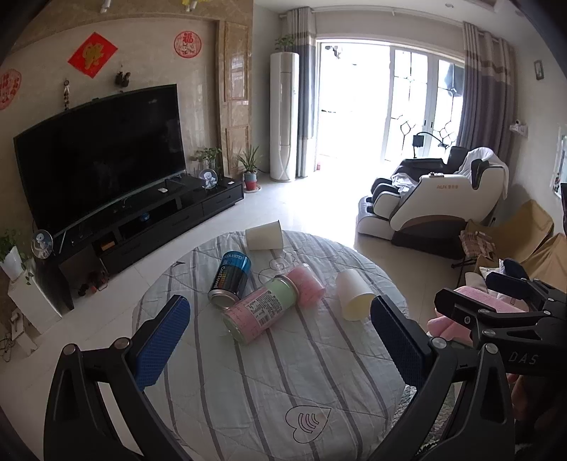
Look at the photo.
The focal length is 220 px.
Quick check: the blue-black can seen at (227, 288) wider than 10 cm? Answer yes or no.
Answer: no
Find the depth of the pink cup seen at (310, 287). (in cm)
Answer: The pink cup seen at (310, 287) sits about 39.4 cm away.
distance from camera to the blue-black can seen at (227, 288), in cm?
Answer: Maybe 37.4 cm.
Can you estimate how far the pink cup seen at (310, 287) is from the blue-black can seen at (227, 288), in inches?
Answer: That's roughly 6.0 in.
